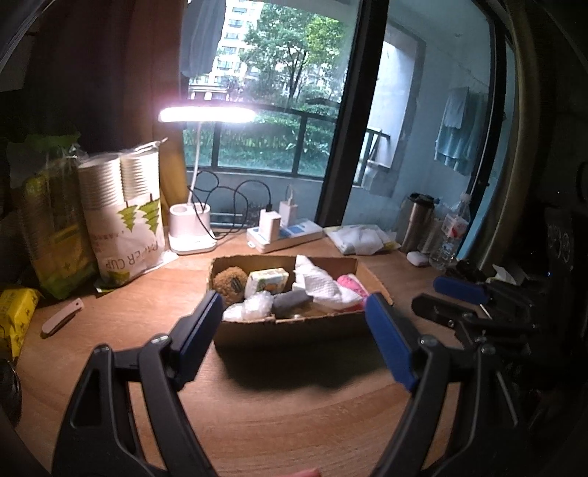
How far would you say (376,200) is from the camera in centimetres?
220.9

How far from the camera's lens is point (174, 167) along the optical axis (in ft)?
1.360

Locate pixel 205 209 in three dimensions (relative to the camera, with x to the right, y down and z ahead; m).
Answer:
(-0.191, -0.061, 0.470)

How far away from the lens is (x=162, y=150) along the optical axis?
385 millimetres

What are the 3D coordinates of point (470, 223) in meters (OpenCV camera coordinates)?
(0.986, -0.075, 0.951)

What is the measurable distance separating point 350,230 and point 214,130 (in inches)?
18.39

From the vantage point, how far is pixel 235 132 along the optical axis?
0.572 metres

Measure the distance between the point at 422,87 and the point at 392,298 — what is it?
2.327 meters

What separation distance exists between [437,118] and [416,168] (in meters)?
0.599

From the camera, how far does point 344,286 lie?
0.359 metres

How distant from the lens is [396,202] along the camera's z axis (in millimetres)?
2287

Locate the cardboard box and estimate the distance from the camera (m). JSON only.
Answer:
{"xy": [294, 324], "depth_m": 0.256}

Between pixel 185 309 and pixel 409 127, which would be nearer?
pixel 185 309

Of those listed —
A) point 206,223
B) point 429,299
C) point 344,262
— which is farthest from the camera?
point 206,223

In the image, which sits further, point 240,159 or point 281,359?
point 240,159

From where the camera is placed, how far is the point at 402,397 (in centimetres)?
22.4

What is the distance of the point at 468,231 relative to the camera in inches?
38.39

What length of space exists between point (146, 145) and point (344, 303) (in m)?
0.389
